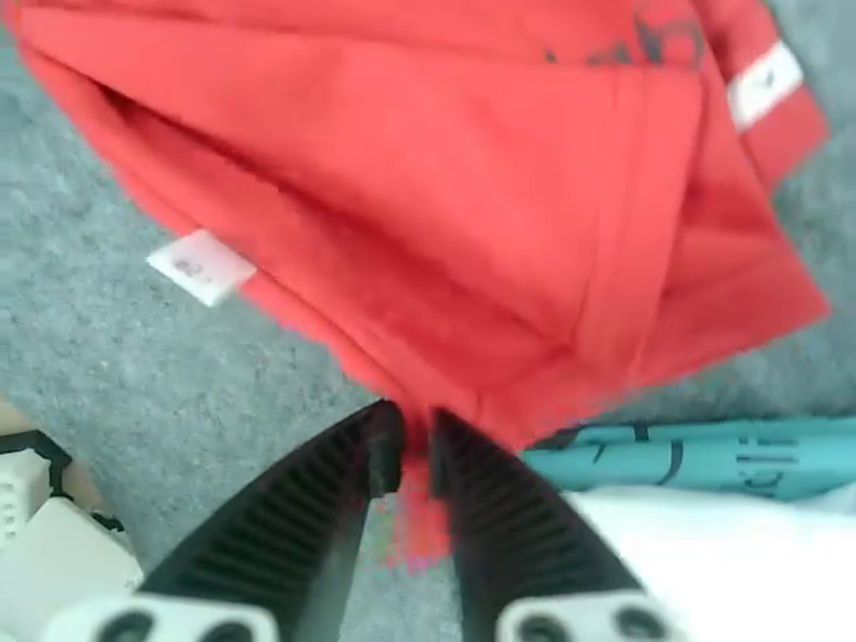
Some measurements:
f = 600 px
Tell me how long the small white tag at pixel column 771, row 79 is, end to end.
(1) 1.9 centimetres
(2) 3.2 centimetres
1

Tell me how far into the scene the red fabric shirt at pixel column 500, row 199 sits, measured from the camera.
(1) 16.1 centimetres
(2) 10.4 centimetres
1

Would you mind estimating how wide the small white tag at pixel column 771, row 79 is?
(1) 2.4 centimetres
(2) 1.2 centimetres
2

